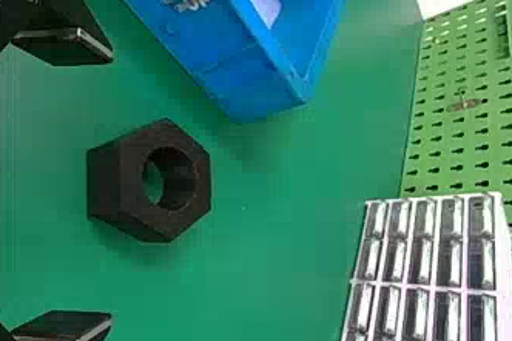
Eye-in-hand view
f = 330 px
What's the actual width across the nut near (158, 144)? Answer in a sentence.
Edge to edge, the nut near (158, 144) spans 9.3 cm.
